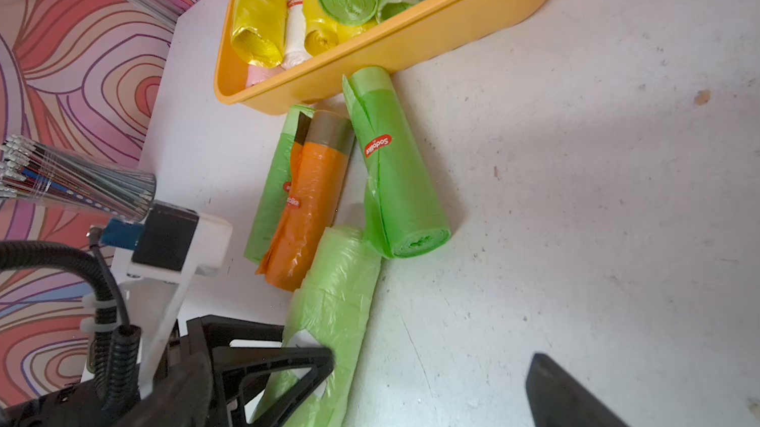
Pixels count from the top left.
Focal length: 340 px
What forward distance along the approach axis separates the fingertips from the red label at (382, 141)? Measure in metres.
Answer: 0.179 m
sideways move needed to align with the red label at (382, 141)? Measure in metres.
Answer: 0.009 m to the right
